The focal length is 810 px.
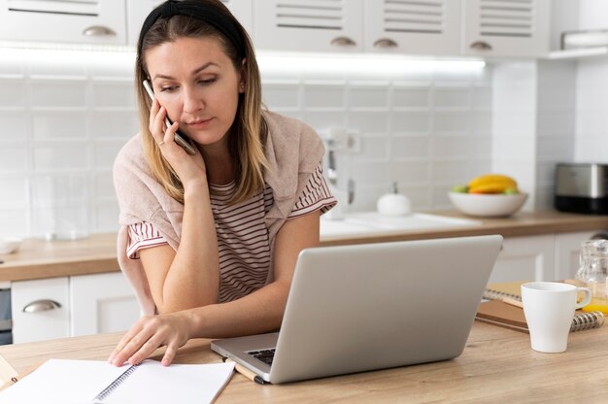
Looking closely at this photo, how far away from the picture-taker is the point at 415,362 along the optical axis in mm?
1271

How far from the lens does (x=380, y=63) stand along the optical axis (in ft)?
11.5

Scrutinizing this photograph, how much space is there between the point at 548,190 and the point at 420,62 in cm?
83

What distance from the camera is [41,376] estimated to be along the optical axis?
1.19 metres

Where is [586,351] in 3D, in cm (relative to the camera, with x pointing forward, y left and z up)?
(136, -47, -25)

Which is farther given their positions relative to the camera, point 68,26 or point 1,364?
point 68,26

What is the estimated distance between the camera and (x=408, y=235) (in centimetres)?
283

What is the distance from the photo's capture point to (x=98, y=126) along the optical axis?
2.98 meters

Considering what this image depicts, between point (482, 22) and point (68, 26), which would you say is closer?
point (68, 26)

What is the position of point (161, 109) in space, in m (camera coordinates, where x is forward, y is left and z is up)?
(1.69, 0.30, 0.19)

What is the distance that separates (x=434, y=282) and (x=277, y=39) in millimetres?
1867

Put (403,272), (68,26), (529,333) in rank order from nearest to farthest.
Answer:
(403,272)
(529,333)
(68,26)

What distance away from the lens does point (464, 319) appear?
1284 mm

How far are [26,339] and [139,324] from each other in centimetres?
120

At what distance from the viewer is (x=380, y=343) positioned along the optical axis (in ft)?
4.00

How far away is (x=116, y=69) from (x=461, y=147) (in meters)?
1.63

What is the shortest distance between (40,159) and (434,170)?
172 cm

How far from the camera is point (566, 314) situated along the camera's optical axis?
4.35ft

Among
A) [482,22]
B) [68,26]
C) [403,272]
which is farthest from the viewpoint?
[482,22]

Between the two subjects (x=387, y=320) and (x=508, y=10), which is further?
(x=508, y=10)

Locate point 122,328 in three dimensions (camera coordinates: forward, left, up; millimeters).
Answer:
(2494, 558, -390)

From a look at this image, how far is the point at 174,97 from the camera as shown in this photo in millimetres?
1640

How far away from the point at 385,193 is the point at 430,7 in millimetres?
831
